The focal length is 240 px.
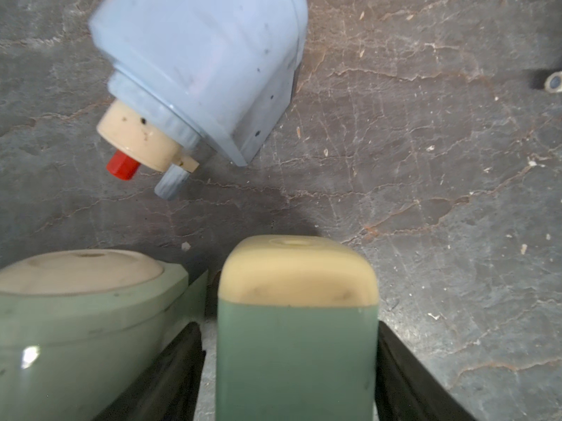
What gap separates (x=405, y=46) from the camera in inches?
6.12

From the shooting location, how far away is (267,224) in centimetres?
15.0

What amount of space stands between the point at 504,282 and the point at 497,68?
0.136m

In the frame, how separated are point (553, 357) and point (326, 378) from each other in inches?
7.57

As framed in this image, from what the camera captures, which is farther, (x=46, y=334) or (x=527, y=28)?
(x=527, y=28)

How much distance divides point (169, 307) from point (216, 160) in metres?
0.089

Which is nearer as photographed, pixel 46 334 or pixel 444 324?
pixel 46 334

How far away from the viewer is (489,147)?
0.158 meters

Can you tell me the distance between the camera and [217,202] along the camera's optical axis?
0.149 meters

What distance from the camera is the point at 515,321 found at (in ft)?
0.515

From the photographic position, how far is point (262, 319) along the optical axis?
71mm

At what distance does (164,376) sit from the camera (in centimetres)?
7.0

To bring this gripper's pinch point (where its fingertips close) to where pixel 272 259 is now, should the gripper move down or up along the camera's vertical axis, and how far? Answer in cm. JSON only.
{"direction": "up", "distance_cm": 3.4}

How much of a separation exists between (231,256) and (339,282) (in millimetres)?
35

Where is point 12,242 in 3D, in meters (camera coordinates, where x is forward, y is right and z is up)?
(0.144, -0.164, -0.018)

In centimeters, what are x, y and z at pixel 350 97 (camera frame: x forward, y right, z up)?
(15.4, 4.6, 7.0)

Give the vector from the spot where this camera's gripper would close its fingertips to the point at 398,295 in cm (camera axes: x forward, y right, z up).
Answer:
(5.7, 7.6, -0.3)

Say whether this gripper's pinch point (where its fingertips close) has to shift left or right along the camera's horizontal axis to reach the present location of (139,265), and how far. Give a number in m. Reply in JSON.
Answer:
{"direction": "left", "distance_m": 0.053}

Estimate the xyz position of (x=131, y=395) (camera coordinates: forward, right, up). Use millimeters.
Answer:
(64, -40, -47)

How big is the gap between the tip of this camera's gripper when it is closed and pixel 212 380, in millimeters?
83

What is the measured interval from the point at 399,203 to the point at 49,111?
0.752 feet

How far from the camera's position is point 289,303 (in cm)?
7.1

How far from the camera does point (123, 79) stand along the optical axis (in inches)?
2.78

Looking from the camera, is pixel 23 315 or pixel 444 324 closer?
pixel 23 315

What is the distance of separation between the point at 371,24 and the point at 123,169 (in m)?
0.171
